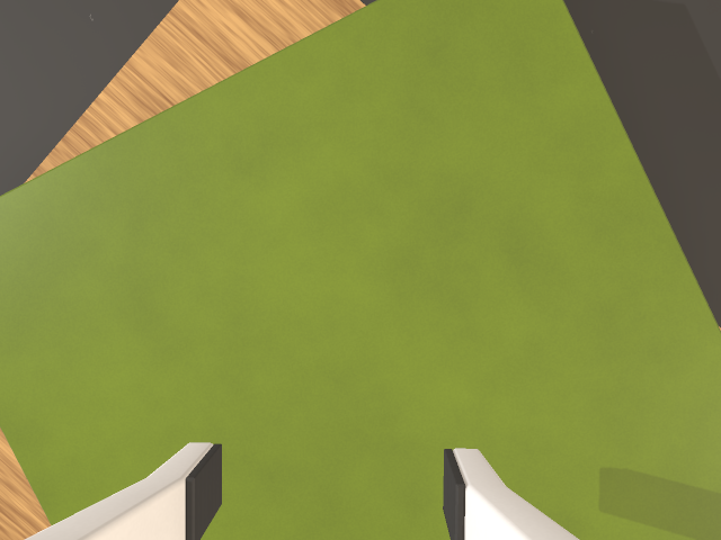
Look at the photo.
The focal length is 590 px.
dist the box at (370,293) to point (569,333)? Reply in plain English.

Straight line: 7.3 centimetres.

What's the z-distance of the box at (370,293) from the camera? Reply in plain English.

I'd estimate 21.4 centimetres.

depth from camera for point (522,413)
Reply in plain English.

The camera is 21.4 centimetres from point (522,413).

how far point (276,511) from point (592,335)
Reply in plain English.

Roughly 13.2 centimetres.

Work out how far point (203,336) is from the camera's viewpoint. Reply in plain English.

I'd estimate 21.8 centimetres.

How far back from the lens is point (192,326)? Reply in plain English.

Around 21.7 centimetres.

